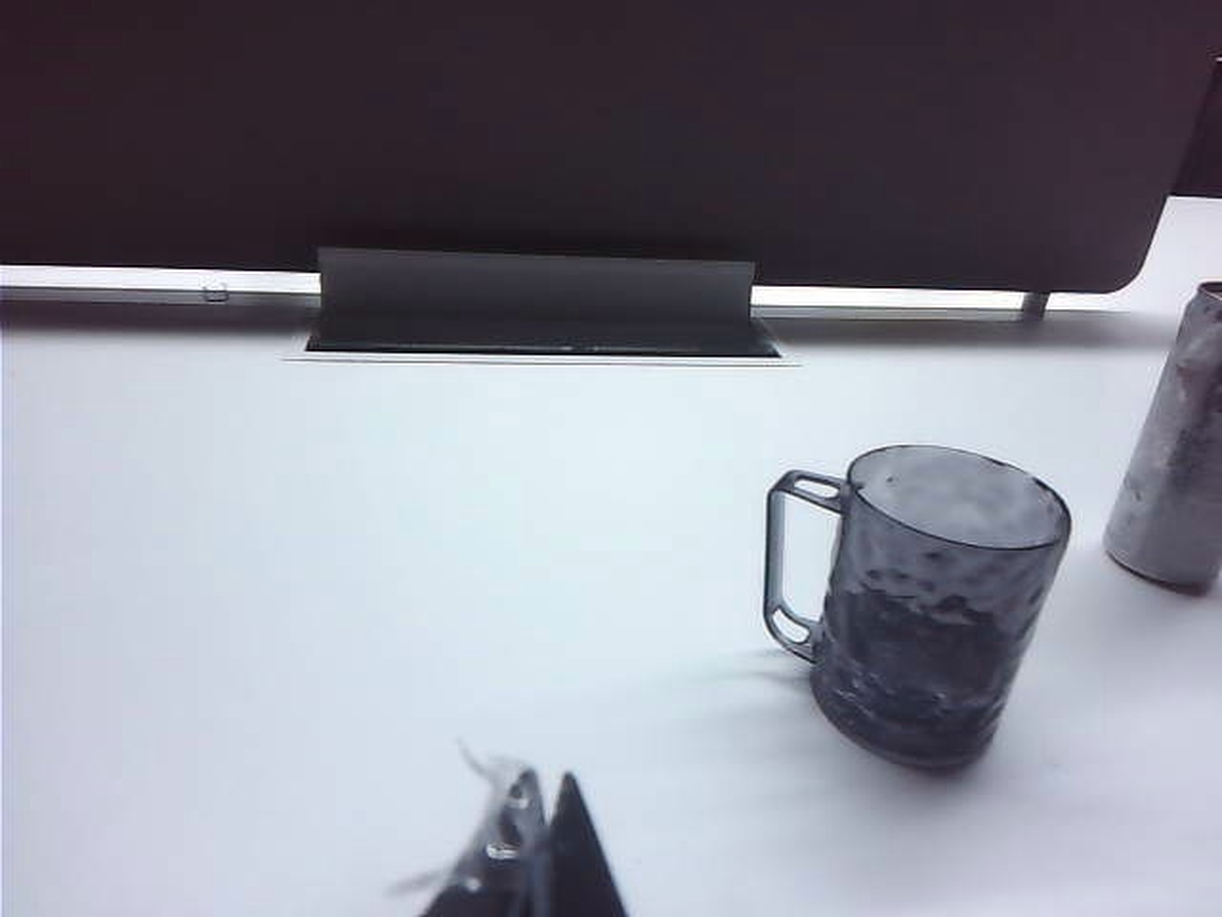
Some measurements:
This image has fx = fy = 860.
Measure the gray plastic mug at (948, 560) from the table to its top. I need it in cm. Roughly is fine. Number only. 10
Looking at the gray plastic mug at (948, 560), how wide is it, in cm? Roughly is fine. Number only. 10
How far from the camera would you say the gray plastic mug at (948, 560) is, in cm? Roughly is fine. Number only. 28
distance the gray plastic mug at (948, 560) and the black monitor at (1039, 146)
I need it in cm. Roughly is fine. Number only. 63
